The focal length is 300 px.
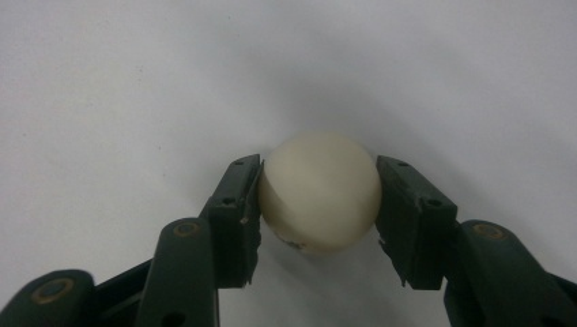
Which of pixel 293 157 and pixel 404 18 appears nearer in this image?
pixel 293 157

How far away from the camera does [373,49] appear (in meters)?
0.126

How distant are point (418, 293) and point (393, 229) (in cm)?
5.4

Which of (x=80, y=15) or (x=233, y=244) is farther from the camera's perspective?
(x=80, y=15)

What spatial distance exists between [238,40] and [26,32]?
8.6cm

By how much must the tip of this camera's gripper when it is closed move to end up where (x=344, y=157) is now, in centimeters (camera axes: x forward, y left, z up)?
(-2.5, -0.8, 0.8)

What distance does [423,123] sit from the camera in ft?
0.409

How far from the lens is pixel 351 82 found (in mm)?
125

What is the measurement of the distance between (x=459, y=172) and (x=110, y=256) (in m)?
0.145

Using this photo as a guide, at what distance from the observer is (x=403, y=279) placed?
3.08 inches

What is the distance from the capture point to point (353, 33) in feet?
0.415

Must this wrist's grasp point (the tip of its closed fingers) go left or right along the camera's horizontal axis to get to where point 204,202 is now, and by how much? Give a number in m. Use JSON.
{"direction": "left", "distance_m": 0.042}

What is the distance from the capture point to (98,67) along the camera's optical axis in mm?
120

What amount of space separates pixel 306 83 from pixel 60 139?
0.332 ft

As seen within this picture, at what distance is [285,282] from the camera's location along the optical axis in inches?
4.59

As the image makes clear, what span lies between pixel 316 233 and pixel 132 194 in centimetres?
7.8

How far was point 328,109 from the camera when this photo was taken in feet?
0.404

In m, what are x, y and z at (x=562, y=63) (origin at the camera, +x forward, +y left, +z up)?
(0.130, -0.121, 0.044)

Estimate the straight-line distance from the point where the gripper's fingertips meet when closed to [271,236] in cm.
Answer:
2.8

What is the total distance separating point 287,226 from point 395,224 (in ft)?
0.100

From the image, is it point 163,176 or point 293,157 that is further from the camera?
point 163,176

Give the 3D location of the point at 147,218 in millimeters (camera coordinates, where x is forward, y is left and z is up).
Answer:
(116, 55, -22)

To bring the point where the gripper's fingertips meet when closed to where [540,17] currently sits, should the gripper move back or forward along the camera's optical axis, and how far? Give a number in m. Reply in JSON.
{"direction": "forward", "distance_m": 0.019}

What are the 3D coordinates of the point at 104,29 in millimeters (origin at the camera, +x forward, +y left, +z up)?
(121, 76, 55)

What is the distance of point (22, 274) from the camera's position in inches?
4.40
